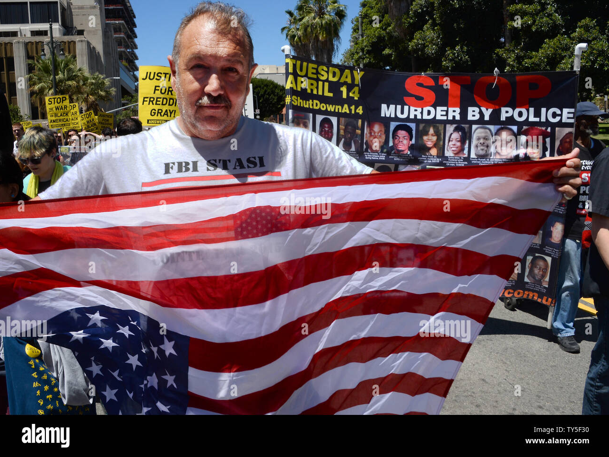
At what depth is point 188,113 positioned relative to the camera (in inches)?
86.2

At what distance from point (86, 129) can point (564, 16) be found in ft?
54.6

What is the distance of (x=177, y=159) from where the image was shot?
7.32 feet

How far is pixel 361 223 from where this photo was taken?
2212mm

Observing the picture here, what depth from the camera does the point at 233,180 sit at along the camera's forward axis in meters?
2.26

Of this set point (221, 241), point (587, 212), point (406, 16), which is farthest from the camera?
point (406, 16)

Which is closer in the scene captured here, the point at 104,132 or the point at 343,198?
the point at 343,198

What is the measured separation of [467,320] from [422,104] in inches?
148

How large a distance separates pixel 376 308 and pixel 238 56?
1.24 m

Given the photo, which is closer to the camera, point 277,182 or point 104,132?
point 277,182

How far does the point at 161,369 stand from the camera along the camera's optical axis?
6.66 ft

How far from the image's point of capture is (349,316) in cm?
219

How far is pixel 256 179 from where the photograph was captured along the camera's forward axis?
7.47ft

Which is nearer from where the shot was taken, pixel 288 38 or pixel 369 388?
pixel 369 388

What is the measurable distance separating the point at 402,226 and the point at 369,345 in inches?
21.2

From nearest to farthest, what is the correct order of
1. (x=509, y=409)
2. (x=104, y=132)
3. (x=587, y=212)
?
(x=509, y=409), (x=587, y=212), (x=104, y=132)

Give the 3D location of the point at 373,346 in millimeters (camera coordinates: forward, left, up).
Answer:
(2210, -301, -512)

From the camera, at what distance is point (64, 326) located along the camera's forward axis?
2035mm

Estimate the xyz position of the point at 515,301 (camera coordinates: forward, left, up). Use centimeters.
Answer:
(635, -264, -91)

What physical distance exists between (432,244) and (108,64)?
84608mm

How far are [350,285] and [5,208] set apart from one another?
1.46 metres

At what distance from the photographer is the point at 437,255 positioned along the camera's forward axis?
2.25 meters

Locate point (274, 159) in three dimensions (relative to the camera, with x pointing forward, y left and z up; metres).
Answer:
(2.34, 0.14, 0.32)
